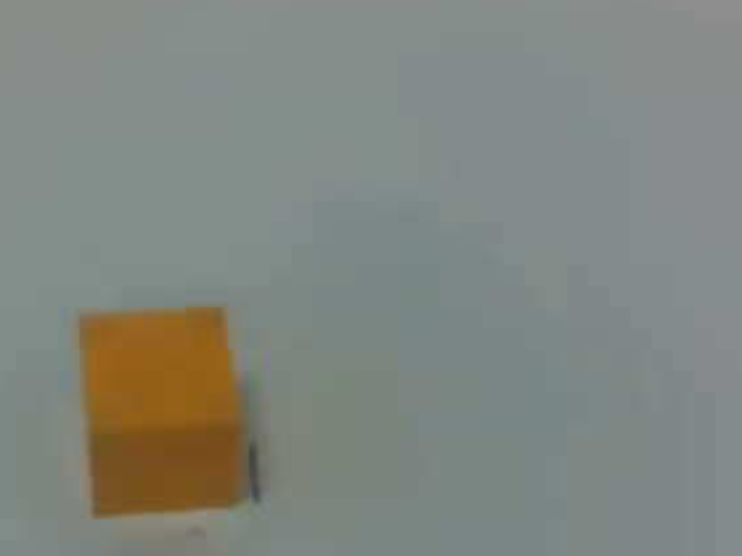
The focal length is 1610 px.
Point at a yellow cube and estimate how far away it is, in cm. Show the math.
Position in the image: (165, 432)
Edge pixels: (155, 311), (171, 509)
Span in the image = √((171 − 155)² + (509 − 311)²) = 199 px
Physical span ≈ 5.4 cm
Depth = focal length × physical span ÷ span in the image = 1610 × 5.4 ÷ 199 = 43.7 cm
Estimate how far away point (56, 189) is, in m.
0.526
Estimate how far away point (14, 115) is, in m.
0.548
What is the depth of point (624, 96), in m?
0.572
